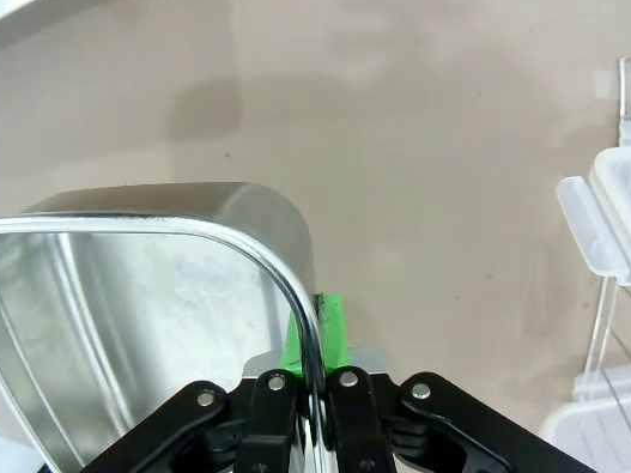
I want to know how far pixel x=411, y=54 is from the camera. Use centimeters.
~23.8 centimeters
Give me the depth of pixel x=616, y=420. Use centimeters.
~28.8 centimeters
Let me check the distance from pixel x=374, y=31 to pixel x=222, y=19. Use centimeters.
~9.7 centimeters
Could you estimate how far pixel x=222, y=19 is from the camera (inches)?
~9.8 inches
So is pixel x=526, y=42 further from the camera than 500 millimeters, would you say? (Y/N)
N
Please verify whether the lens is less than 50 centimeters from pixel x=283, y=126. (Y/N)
Y
